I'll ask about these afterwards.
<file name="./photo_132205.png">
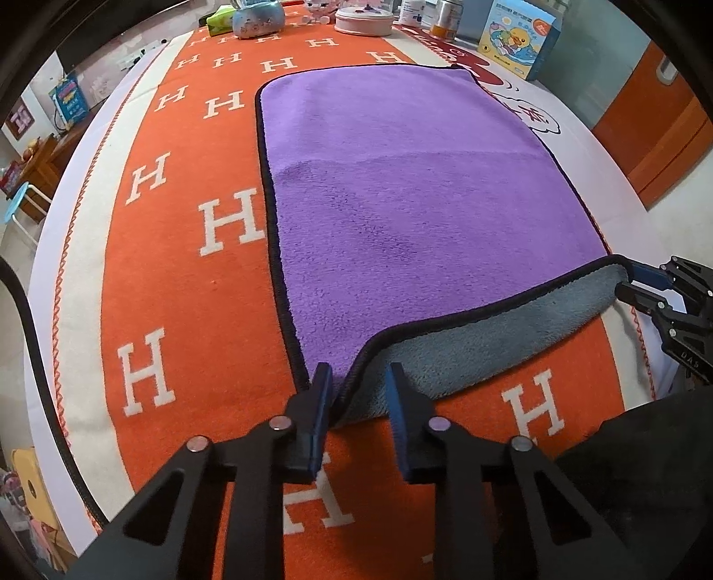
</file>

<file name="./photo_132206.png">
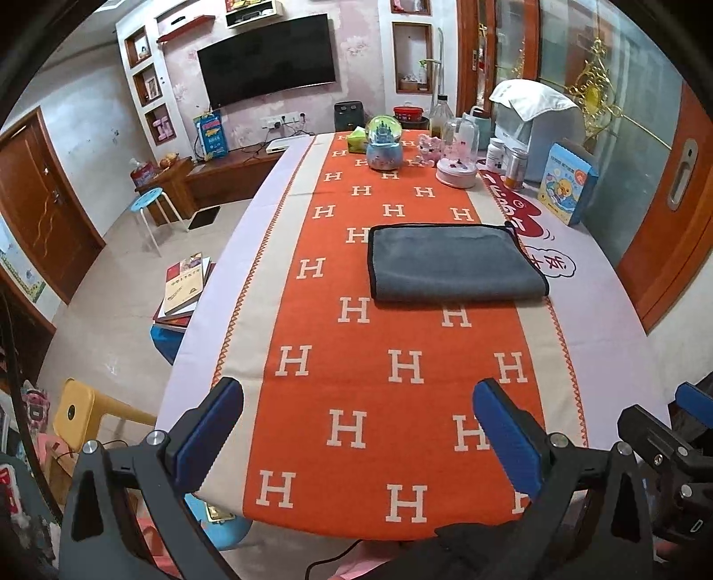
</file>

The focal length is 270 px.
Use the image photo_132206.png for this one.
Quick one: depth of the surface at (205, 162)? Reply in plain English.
207.2 centimeters.

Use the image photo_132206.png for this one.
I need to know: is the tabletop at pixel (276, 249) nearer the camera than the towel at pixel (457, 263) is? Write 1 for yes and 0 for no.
0

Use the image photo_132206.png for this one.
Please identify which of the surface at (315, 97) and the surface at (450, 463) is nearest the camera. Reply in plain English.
The surface at (450, 463) sits closer.

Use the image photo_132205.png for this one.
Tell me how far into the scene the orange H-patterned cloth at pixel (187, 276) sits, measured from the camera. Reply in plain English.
Somewhere near 15.3 centimeters.

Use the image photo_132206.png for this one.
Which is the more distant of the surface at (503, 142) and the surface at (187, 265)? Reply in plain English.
the surface at (187, 265)

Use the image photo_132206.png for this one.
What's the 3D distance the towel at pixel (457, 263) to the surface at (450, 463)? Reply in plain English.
roughly 31.3 centimeters

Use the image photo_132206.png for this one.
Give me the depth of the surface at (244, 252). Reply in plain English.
That's 52.4 centimeters.

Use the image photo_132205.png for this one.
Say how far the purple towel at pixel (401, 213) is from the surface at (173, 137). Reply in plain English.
Somewhere around 24.5 centimeters.

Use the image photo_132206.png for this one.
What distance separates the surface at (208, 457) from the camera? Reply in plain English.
The surface at (208, 457) sits about 7.3 centimeters away.

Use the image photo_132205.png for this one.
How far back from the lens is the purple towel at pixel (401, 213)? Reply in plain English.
About 17.0 centimeters.

